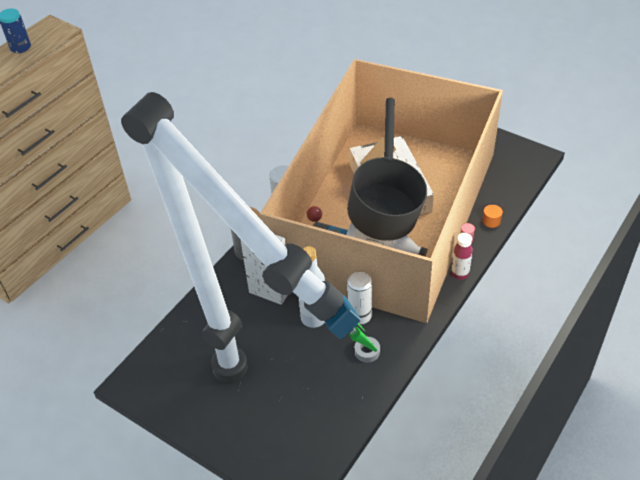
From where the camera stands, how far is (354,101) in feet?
7.697

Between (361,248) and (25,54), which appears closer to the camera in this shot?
(361,248)

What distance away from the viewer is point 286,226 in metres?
1.897

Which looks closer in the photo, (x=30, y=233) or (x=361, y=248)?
(x=361, y=248)

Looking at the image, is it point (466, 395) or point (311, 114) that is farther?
point (311, 114)

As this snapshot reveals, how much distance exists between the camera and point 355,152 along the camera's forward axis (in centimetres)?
224.7

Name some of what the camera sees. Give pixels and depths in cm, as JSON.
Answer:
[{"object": "can", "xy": [360, 295], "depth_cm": 187.5}, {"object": "bottle", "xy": [462, 257], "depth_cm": 197.6}]

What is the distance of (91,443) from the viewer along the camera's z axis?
2.819 m

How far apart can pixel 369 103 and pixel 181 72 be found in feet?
6.561

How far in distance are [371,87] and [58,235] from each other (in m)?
1.545

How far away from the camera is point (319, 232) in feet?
6.125

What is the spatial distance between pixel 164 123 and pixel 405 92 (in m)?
1.030

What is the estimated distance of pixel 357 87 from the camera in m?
2.322

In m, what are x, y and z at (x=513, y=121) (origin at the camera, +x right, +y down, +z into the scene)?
(0.859, -0.526, 3.796)

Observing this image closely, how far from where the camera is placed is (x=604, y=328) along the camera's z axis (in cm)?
255.5

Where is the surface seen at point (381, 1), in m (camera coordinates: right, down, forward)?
(0.321, -1.245, 4.461)

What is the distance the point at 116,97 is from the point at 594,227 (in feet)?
7.308

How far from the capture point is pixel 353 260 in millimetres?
1892
